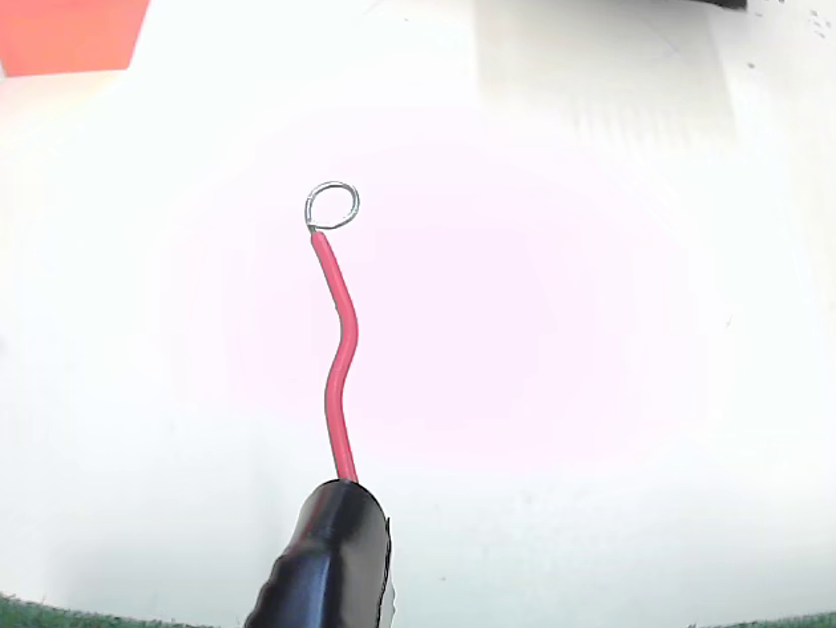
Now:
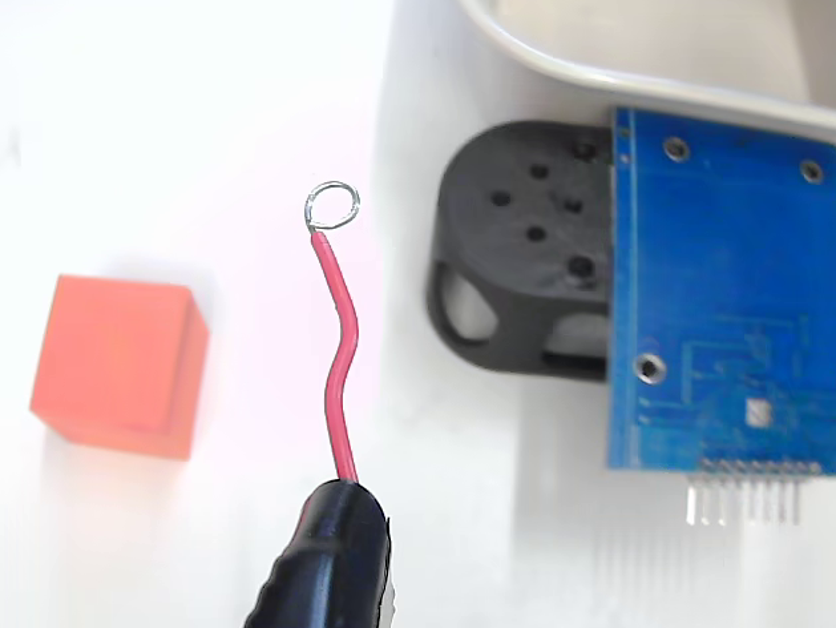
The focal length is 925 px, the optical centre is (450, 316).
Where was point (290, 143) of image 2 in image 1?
out of view
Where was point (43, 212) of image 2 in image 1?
out of view
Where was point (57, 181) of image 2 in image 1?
out of view
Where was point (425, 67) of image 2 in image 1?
out of view
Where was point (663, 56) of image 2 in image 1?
out of view
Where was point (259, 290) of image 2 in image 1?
out of view
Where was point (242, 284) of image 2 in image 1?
out of view
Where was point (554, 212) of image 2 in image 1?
out of view
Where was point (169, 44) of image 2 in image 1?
out of view
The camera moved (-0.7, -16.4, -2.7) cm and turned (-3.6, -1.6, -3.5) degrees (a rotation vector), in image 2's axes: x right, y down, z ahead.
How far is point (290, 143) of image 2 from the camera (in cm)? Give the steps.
In image 1: out of view, so can't triangulate
Depth ≈ 36.4 cm
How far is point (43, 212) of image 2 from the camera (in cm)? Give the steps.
In image 1: out of view, so can't triangulate
Depth ≈ 34.5 cm
